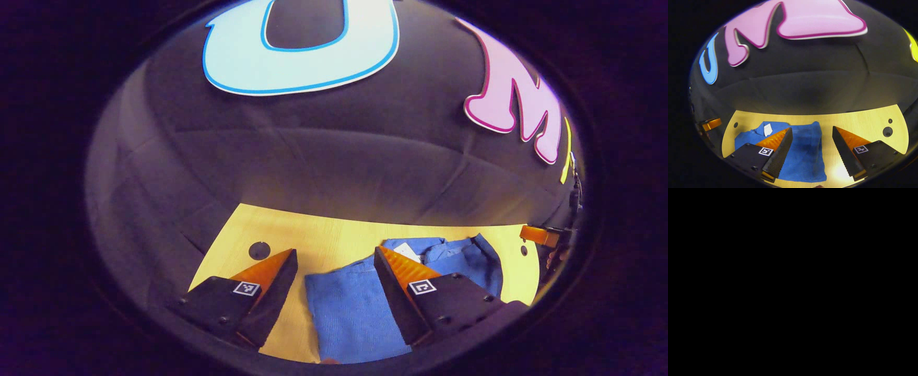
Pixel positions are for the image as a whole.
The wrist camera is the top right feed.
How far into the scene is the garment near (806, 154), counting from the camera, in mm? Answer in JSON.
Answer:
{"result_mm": 202}
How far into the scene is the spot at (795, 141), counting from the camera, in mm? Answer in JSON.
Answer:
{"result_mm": 263}
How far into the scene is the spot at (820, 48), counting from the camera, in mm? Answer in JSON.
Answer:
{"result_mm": 139}
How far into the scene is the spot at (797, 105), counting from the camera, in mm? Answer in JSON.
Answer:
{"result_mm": 317}
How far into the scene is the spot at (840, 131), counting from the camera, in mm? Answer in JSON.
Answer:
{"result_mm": 106}
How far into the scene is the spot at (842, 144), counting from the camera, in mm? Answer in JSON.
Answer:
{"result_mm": 76}
